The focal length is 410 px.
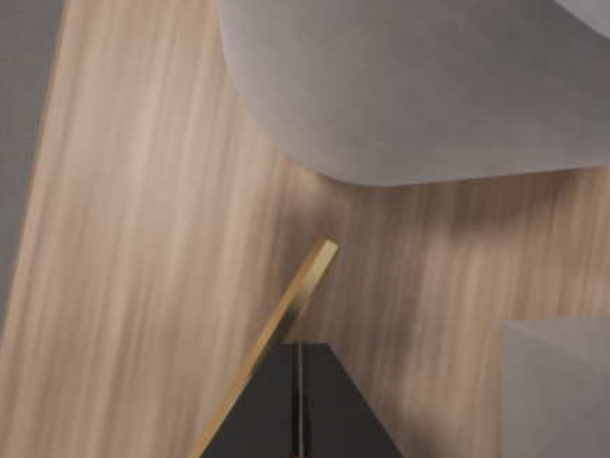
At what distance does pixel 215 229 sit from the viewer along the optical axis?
0.111 meters

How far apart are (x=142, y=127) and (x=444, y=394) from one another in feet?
0.372

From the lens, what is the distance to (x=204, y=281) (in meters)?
0.112

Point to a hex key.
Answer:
(269,336)

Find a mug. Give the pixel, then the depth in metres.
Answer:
[483,13], 0.024 metres

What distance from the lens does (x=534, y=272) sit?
126 mm

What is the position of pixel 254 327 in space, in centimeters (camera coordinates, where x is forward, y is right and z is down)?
(11.5, -1.4, 2.7)

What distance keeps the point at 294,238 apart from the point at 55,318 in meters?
0.065

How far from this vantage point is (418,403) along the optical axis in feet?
0.404

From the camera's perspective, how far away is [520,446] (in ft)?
0.392

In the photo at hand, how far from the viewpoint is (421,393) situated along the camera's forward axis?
0.123m

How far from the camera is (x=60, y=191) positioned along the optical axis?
105 millimetres

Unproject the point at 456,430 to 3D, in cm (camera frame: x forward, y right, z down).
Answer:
(12.6, 4.4, 5.8)

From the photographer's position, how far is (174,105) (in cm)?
10.7
